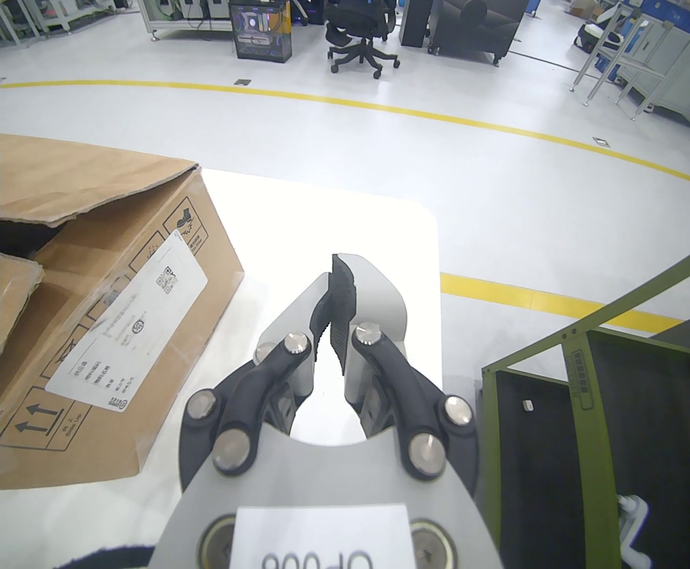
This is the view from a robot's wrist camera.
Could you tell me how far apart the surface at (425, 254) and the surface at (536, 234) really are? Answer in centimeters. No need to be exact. about 124 centimeters
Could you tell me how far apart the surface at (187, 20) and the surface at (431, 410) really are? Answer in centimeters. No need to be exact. about 372 centimeters
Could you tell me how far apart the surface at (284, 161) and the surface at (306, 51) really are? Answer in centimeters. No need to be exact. about 178 centimeters
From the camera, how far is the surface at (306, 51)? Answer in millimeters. about 2378 millimeters
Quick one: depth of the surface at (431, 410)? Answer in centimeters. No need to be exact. about 7 centimeters
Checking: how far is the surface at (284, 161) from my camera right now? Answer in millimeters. about 1454 millimeters
